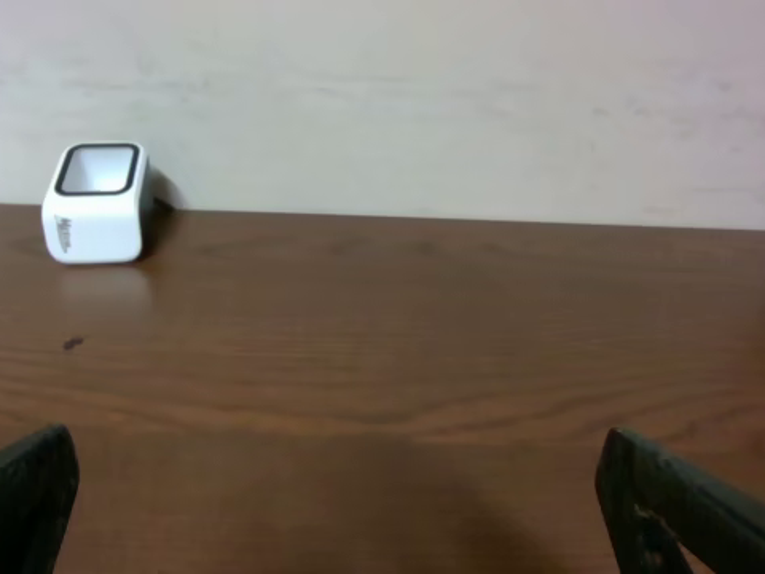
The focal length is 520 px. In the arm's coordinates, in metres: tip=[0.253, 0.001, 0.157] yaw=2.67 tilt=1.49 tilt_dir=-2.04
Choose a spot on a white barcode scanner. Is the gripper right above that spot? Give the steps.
White barcode scanner: pixel (101, 201)
Spot straight below the gripper: below the image
Gap right in the image ≈ -0.215 m
Gap up in the image ≈ 0.384 m
Image right, in the arm's axes = (cos(yaw), sin(yaw)) = (cos(2.67), sin(2.67)) = (-0.891, 0.454)
Image up, in the arm's axes = (-sin(yaw), cos(yaw)) = (-0.454, -0.891)
Move = gap right · image right + gap up · image up = -0.215 · (-0.891, 0.454) + 0.384 · (-0.454, -0.891) = (0.017, -0.440) m
Target = tip + move = (0.253, 0.001) + (0.017, -0.440) = (0.270, -0.439) m
Distance to move = √(0.017² + (-0.440)²) = 0.440 m
Lined up (within 0.02 m)? 0.440 ≥ 0.02, so no
